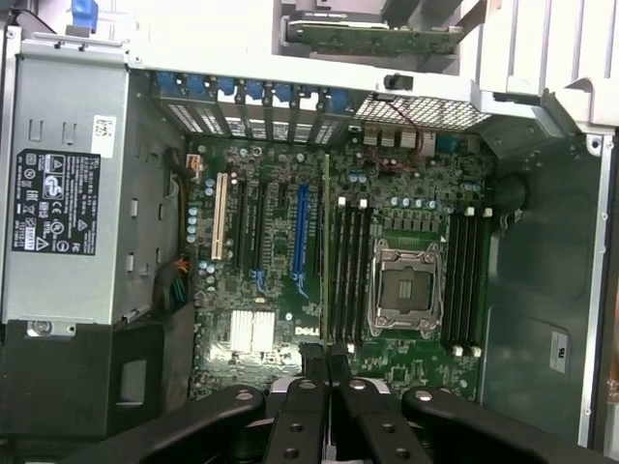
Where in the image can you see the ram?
[326, 243]

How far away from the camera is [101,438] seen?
24.0cm

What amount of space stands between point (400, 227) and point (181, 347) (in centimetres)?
24.4

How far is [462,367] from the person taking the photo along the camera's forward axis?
41.3cm

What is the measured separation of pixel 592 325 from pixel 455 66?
294 mm

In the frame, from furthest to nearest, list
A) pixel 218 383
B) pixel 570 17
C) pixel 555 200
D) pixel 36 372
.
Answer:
pixel 570 17
pixel 218 383
pixel 555 200
pixel 36 372

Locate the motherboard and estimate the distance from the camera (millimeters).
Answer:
(281,280), 396 millimeters

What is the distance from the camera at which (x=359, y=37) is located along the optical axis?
351mm

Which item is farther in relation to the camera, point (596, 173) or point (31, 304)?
point (596, 173)

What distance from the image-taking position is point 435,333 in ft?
1.343

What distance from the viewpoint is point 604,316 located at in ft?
0.867

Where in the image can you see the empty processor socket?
[405,284]

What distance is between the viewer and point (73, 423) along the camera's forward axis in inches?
9.37

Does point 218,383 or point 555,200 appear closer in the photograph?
point 555,200

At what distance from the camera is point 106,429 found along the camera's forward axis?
0.790 feet

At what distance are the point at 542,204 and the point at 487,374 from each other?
0.188 metres

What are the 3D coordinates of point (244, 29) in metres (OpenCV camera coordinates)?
(-0.069, -0.221, 0.403)

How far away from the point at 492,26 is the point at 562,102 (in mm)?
228

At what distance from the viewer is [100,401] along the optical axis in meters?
0.239

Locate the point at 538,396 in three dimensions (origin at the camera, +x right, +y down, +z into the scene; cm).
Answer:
(19.6, 13.7, 32.2)
